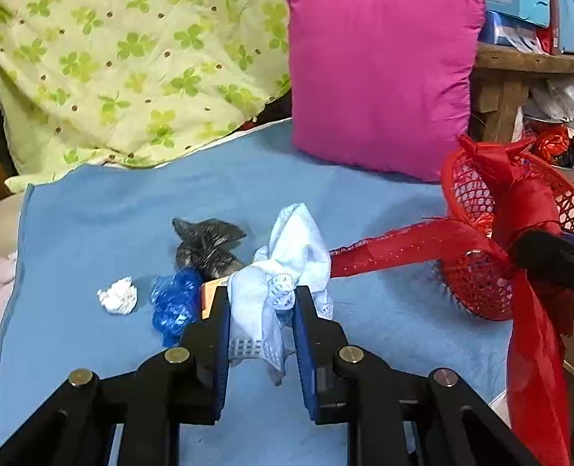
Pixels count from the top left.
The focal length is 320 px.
How far does the camera sit from the white wad at (118,295)? Along the camera's viewing axis, the white wad at (118,295) is 395 mm out.
What's the depth to the pale blue cloth at (284,268)? The pale blue cloth at (284,268) has a depth from the camera of 129 mm.
When you look at this photo, can you tell me which of the two, the blue bed cover at (94,216) or the grey scrap at (205,245), is positioned farther away from the camera that took it? Looking at the blue bed cover at (94,216) and the grey scrap at (205,245), the one further back is the blue bed cover.
Camera-to-point (405,352) range? Looking through the camera, point (405,352) is about 312 mm away.
